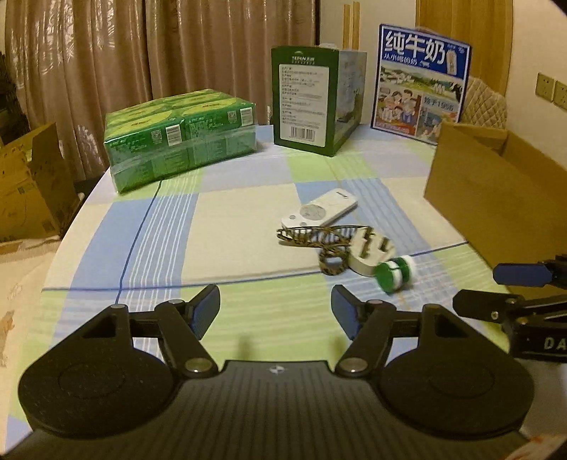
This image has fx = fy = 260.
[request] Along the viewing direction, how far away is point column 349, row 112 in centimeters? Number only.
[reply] 50.8
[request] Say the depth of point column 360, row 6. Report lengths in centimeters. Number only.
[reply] 68.0
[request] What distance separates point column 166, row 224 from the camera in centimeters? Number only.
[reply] 32.6
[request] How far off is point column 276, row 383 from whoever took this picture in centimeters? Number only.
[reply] 5.4
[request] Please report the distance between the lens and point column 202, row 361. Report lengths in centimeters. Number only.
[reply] 6.2
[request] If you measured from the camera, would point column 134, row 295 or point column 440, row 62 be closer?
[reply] point column 134, row 295
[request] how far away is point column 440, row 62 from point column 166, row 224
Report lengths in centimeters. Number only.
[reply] 64.0
